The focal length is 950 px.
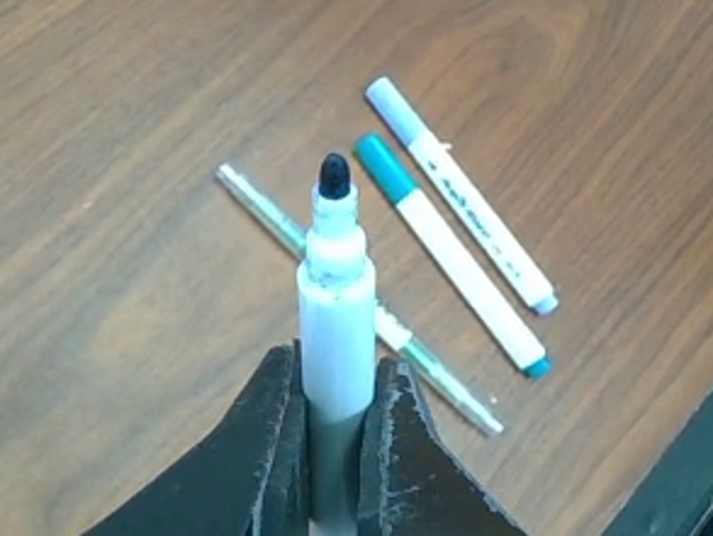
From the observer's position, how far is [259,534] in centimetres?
8.2

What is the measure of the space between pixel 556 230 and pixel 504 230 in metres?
0.031

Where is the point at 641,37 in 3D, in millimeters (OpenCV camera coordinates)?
(142, -114, 461)

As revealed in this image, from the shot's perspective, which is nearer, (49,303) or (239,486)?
(239,486)

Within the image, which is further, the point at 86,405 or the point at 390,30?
the point at 390,30

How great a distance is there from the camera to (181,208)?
0.376 metres

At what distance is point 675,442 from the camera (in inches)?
16.31

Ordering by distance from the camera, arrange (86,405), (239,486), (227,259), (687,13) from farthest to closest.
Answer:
(687,13), (227,259), (86,405), (239,486)

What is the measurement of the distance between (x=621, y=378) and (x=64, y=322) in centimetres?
23.1

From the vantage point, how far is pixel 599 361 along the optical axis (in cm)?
41.0

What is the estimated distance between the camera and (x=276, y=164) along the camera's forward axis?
1.285 ft

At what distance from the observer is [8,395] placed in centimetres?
34.3

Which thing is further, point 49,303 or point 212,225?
point 212,225

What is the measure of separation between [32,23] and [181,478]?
0.327 metres

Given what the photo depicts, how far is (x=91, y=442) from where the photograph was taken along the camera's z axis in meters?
0.347

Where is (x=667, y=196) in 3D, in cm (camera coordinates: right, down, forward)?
(14.7, -3.4, 44.2)

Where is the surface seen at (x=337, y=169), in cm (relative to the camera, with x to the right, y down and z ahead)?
(-0.2, -1.1, 10.2)

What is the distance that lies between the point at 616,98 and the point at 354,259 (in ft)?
1.220

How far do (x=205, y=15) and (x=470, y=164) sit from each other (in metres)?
0.131

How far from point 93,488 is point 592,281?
22.4 cm

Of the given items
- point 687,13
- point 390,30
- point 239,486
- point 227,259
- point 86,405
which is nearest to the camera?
point 239,486

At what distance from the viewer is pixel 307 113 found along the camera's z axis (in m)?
0.401

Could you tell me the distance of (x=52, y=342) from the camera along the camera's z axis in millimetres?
351
